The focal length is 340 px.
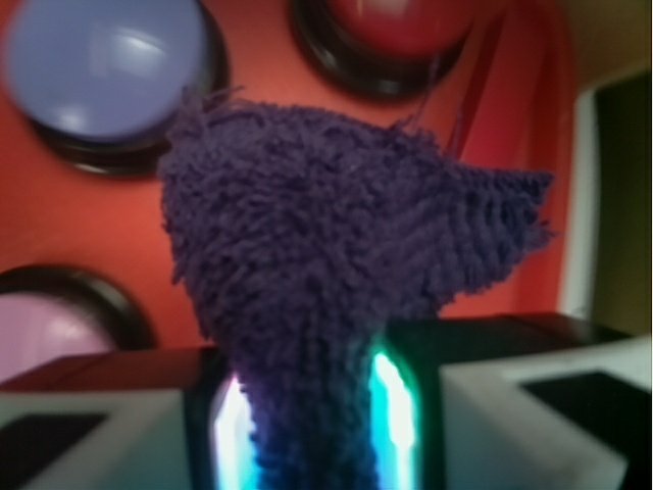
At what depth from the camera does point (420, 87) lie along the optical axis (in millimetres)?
164

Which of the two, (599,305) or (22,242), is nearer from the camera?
(22,242)

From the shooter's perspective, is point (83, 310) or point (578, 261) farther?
point (578, 261)

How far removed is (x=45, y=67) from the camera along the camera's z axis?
4.45 inches

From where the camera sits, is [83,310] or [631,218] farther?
[631,218]

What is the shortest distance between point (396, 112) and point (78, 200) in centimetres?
15.3

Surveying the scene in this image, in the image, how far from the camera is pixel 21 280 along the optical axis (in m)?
0.125

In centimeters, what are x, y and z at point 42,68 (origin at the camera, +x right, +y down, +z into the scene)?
(-9.9, -6.7, 11.3)

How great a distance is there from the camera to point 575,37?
15.8 cm

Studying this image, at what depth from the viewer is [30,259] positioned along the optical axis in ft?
0.448

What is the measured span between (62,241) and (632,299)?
0.924 ft

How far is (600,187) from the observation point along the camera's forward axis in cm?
17.5

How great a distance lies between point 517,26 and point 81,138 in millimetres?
213

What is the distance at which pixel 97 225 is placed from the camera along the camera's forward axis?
0.142m

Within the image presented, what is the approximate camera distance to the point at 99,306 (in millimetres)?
136

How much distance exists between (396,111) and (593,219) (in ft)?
0.416

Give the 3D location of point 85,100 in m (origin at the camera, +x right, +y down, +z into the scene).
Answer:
(-0.083, -0.055, 0.117)

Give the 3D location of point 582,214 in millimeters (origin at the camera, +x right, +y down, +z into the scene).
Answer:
(150, -19, 175)

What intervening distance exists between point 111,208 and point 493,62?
0.632 ft

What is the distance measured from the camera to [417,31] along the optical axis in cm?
14.6
